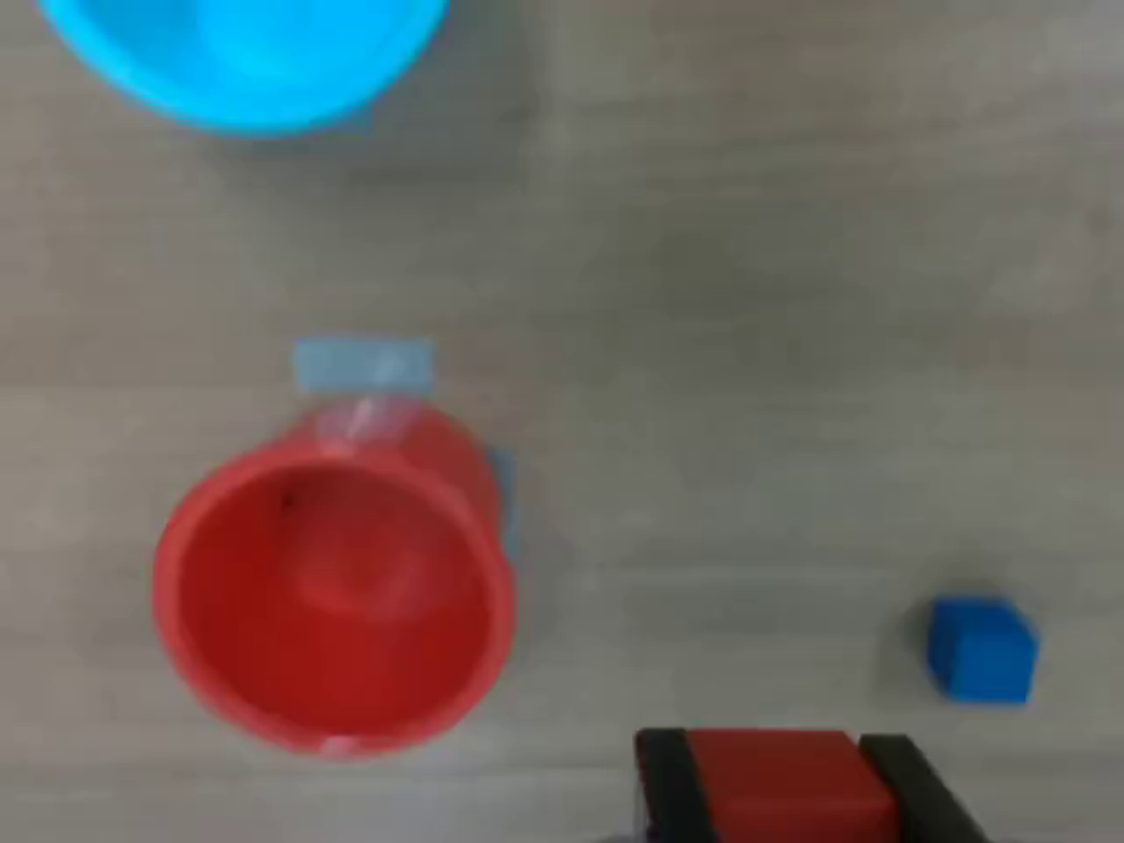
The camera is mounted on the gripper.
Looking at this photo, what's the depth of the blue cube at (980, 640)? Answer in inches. Approximately 13.3 inches.
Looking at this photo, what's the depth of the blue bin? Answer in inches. Approximately 11.7 inches.
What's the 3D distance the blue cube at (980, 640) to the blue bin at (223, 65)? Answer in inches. Estimated: 11.1 inches.
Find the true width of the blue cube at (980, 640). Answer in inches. Maybe 1.4 inches.
